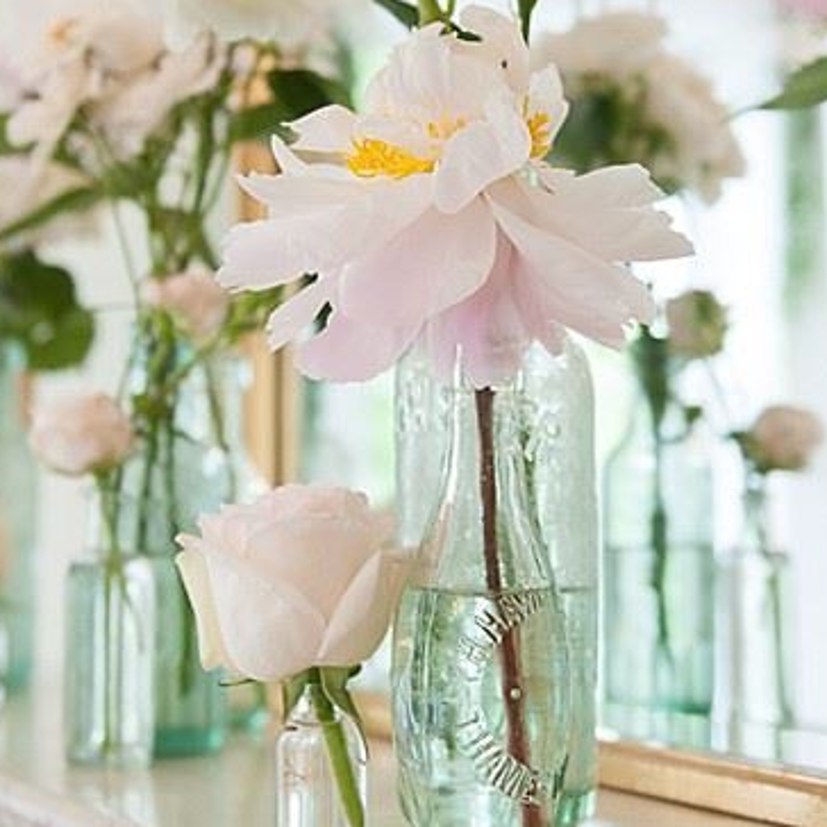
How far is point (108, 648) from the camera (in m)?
1.290
